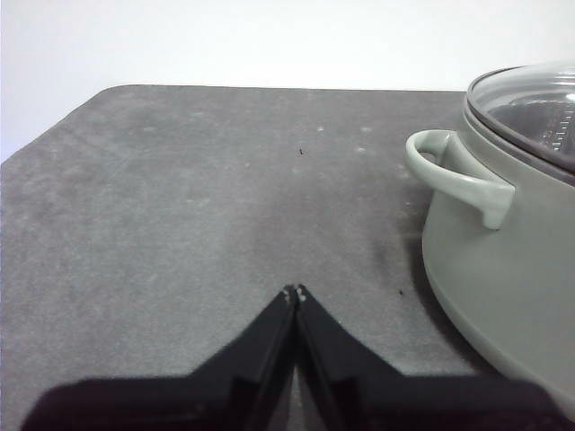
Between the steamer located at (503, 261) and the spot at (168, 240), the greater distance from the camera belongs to the spot at (168, 240).
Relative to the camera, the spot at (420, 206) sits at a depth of 16.0 inches.
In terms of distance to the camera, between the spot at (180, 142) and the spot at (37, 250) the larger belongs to the spot at (180, 142).
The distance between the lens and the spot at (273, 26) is 27.4 inches.
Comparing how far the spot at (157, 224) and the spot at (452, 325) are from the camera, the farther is the spot at (157, 224).
